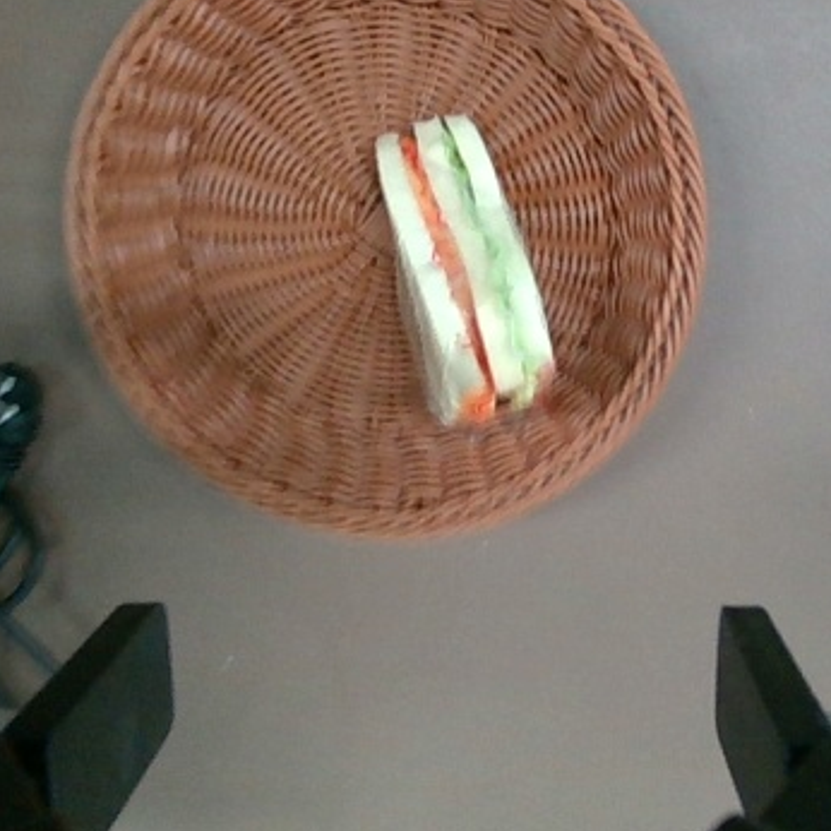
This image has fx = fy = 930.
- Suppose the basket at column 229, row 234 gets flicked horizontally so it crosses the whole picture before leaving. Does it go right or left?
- Right
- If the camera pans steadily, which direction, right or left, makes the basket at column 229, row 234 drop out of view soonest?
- Right
